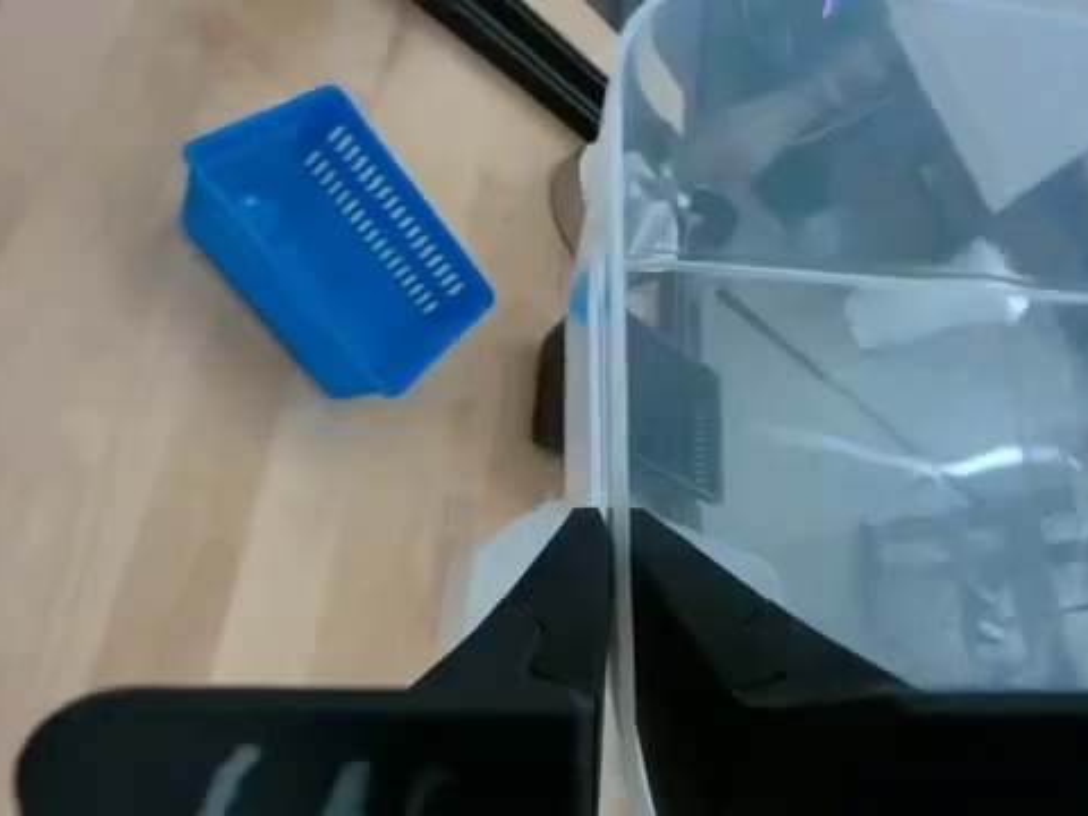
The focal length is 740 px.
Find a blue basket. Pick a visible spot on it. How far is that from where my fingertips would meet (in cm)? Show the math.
Where the fingertips would meet: at (606, 537), depth ~ 10.9 cm
Blue basket: at (323, 236), depth ~ 43.4 cm
Forward = object depth - fingertip depth = 43.4 - 10.9 = 32.5 cm
Right of the fingertips ~ -13.6 cm
Down from the fingertips ~ -12.2 cm
Straight-line distance = sqrt(forward**2 + right**2 + down**2) = sqrt(32.5**2 + (-13.6)**2 + (-12.2)**2) = 37.3 cm
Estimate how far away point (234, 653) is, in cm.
33.2
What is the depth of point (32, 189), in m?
0.334
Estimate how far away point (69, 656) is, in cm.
29.0
